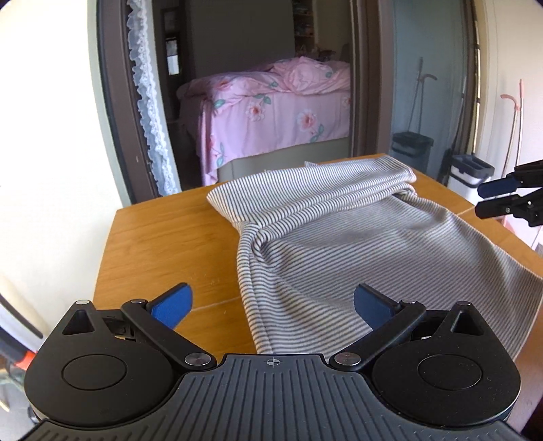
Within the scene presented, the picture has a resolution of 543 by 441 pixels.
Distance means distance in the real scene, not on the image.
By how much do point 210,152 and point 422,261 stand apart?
44.28 inches

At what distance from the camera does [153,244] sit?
12.69 inches

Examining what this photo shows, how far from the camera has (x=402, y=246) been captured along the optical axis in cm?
27.0

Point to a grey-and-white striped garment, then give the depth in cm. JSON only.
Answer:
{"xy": [356, 244], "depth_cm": 27.0}

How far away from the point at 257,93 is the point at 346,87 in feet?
1.756

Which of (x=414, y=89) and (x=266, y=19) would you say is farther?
(x=266, y=19)

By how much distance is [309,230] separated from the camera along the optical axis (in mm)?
298

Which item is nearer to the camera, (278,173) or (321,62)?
(278,173)

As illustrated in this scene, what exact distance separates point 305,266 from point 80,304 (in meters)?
0.210

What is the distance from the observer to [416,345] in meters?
0.060

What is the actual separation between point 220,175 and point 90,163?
0.923m

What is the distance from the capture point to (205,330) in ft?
0.698

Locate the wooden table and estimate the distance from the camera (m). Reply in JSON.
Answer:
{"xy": [163, 244], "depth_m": 0.323}

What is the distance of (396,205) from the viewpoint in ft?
1.118

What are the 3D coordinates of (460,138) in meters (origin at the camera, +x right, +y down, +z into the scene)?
(1.131, -0.507, 1.152)

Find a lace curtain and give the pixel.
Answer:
(149,112)

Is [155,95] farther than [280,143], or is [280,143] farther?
[280,143]

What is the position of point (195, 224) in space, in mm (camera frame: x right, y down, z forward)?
(-110, 2, 357)

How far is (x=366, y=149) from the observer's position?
90.4 centimetres

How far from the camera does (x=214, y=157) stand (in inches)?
47.04
